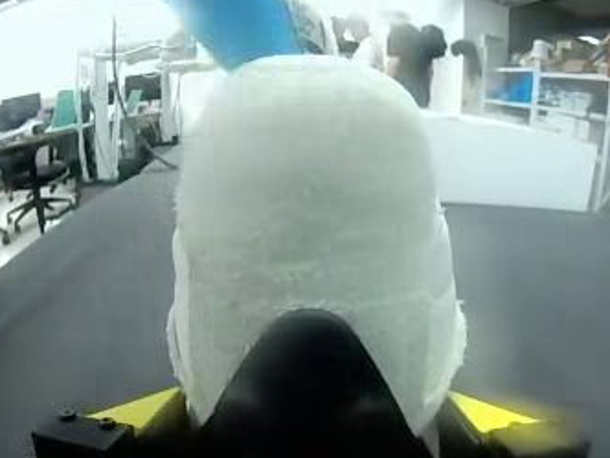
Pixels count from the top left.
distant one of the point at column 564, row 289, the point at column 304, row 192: The point at column 564, row 289.
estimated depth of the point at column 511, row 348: 17cm.
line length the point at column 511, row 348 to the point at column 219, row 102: 18cm.
